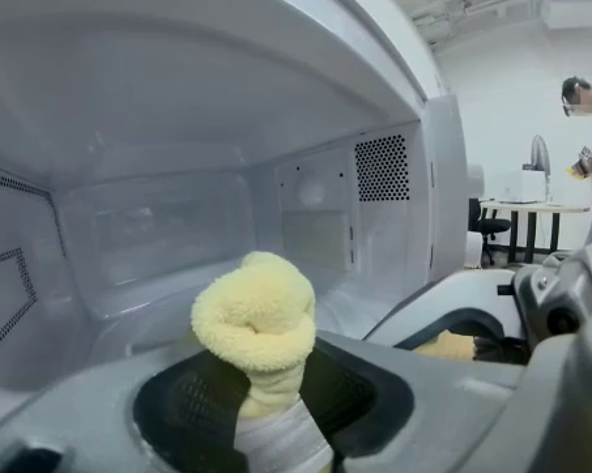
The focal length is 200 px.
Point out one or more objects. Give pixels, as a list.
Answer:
- cloth [255,312]

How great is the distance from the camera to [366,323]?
0.183 metres

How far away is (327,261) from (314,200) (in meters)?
0.075

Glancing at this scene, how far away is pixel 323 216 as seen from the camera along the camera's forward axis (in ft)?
0.750

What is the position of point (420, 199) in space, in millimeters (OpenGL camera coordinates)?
(106, 31, -156)

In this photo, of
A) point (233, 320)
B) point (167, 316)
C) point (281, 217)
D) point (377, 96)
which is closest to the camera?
point (233, 320)

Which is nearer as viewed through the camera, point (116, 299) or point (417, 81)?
point (417, 81)

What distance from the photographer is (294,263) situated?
0.279m

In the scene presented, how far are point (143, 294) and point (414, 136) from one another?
0.362m

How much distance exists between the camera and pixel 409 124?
5.64 inches

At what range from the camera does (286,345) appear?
7.2cm

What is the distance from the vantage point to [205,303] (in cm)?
7.1

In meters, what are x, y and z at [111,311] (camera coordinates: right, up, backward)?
(-0.242, -0.103, -0.187)

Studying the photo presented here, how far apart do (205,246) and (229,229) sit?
4.8cm

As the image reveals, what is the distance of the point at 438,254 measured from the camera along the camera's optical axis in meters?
0.183

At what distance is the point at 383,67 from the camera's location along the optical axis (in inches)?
3.07

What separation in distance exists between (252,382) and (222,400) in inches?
0.66

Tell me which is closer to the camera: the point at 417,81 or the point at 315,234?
the point at 417,81
